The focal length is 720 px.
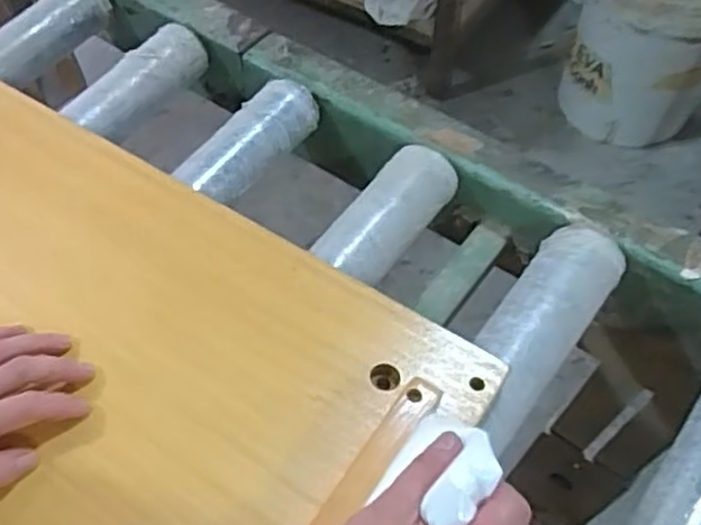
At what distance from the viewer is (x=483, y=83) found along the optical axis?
69.43 inches

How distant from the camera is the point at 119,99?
687mm

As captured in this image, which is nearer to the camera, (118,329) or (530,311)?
(118,329)

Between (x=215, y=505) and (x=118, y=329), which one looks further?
(x=118, y=329)

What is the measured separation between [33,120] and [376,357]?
1.224 feet

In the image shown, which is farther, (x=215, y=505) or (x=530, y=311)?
(x=530, y=311)

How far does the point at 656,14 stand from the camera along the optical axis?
1.353 meters

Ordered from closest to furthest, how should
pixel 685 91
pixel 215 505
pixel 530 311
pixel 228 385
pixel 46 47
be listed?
pixel 215 505 < pixel 228 385 < pixel 530 311 < pixel 46 47 < pixel 685 91

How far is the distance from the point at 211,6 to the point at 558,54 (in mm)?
1262

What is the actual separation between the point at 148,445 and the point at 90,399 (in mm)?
54

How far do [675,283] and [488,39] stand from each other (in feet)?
4.282

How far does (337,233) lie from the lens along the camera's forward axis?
0.597 meters

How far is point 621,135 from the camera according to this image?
1.607 m

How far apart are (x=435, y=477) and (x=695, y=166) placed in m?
1.412

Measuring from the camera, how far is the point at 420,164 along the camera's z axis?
2.095 feet

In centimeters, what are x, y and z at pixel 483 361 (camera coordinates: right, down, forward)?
(8.7, 6.8, 50.3)

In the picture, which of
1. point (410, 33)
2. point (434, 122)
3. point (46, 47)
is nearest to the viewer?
point (434, 122)

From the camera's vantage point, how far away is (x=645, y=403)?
722mm

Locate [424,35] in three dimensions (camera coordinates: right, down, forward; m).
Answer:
(0.149, -0.491, 1.612)

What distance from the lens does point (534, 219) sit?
25.23 inches

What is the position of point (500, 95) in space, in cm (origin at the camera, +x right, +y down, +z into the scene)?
(32.9, -37.8, 171.9)

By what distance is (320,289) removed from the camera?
0.529 m

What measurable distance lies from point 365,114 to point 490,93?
43.63 inches
